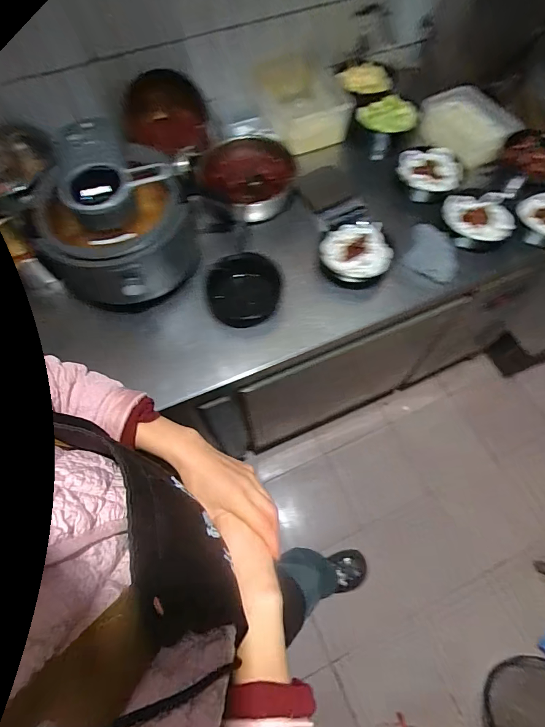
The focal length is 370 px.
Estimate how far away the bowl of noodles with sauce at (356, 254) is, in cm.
83.5
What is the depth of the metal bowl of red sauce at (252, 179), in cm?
91.3
